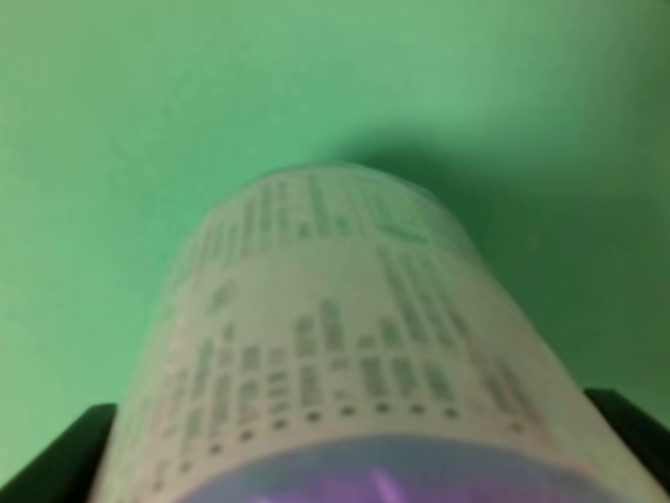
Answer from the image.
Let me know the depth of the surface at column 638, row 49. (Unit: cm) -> ~22.9 centimetres.
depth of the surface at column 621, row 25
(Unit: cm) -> ~22.7 centimetres.
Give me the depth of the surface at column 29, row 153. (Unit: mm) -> ~220 millimetres.
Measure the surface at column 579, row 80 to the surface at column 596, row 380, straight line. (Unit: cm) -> ~8.8 centimetres.
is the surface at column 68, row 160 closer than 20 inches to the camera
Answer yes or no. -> Yes.
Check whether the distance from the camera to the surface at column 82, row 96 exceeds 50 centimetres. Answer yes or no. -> No.
